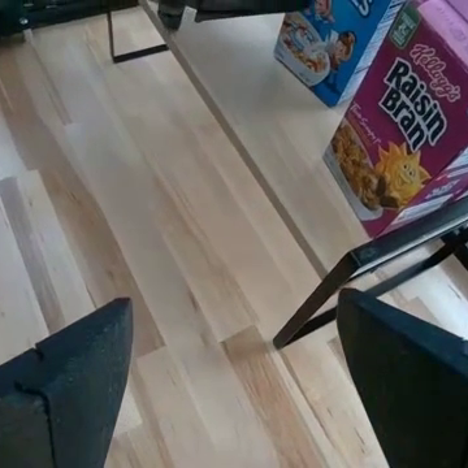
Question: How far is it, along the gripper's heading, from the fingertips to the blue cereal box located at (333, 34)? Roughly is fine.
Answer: Close to 0.23 metres.

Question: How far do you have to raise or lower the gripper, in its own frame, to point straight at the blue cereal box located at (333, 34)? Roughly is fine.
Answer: For the arm to point straight at the blue cereal box located at (333, 34), its up/down shift in the gripper frame is 0.08 metres up.

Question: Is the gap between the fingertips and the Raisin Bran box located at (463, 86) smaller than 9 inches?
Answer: yep

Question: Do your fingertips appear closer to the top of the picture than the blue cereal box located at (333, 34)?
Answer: Nope.

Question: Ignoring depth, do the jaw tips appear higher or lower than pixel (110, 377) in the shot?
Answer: The jaw tips are higher in the shot.

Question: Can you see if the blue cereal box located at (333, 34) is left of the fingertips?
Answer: nope

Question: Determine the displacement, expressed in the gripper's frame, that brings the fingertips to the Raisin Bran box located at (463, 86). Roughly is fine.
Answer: Go 0.10 metres to the right, 0.05 metres up and 0.10 metres forward.

